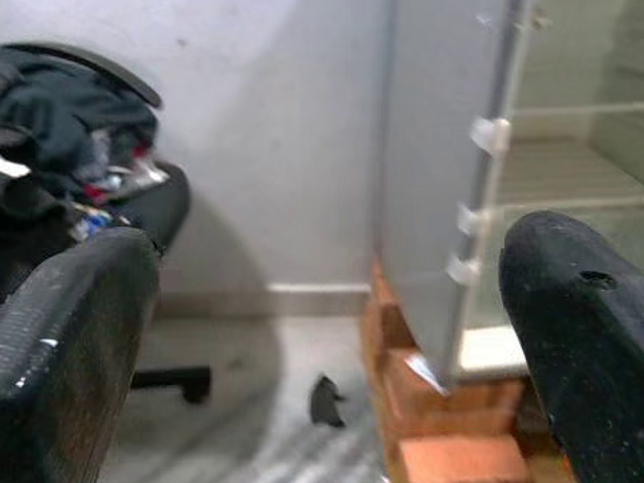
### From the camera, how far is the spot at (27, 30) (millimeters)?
Around 952 millimeters

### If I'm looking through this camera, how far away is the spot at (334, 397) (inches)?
Around 44.0 inches

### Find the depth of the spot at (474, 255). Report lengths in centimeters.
Around 75.4 centimeters

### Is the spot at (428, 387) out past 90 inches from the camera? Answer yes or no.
No

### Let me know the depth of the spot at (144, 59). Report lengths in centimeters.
Around 99.6 centimeters

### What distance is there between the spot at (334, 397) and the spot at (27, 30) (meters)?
Around 0.917 meters

